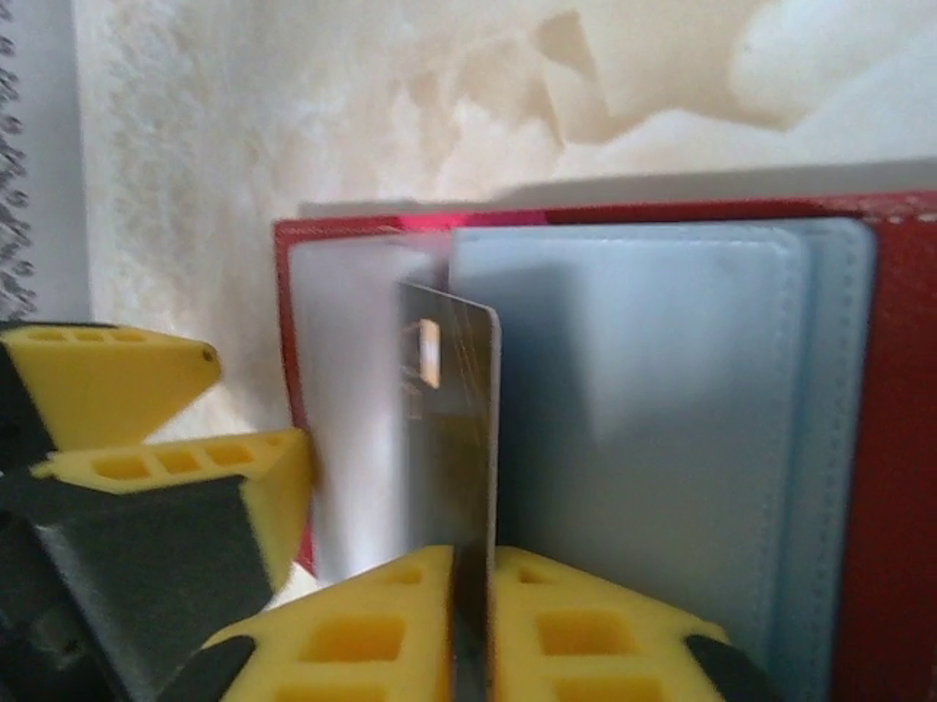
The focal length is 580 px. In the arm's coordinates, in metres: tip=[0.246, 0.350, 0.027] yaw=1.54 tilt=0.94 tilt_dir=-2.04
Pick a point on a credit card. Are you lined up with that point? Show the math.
Credit card: pixel (447, 426)
Spot straight below the gripper: (541, 547)
Gap right in the image: about -0.009 m
Gap up in the image: about 0.023 m
Image right, in the arm's axes = (cos(yaw), sin(yaw)) = (cos(1.54), sin(1.54)) = (0.031, 1.000)
Image up, in the arm's axes = (-sin(yaw), cos(yaw)) = (-1.000, 0.031)
Move = gap right * image right + gap up * image up = -0.009 * (0.031, 1.000) + 0.023 * (-1.000, 0.031) = (-0.023, -0.008) m
Target = tip + move = (0.246, 0.350) + (-0.023, -0.008) = (0.223, 0.342) m
Distance to move = sqrt((-0.023)^2 + (-0.008)^2) = 0.024 m
Lined up (within 0.02 m)? 0.024 >= 0.02, so no
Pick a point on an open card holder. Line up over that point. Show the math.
Open card holder: pixel (896, 439)
Spot straight below the gripper: (541, 547)
Gap right in the image: about 0.052 m
Gap up in the image: about 0.030 m
Image right, in the arm's axes = (cos(yaw), sin(yaw)) = (cos(1.54), sin(1.54)) = (0.031, 1.000)
Image up, in the arm's axes = (-sin(yaw), cos(yaw)) = (-1.000, 0.031)
Move = gap right * image right + gap up * image up = 0.052 * (0.031, 1.000) + 0.030 * (-1.000, 0.031) = (-0.028, 0.053) m
Target = tip + move = (0.246, 0.350) + (-0.028, 0.053) = (0.218, 0.403) m
Distance to move = sqrt((-0.028)^2 + 0.053^2) = 0.060 m
Lined up already (within 0.02 m)? 0.060 >= 0.02, so no
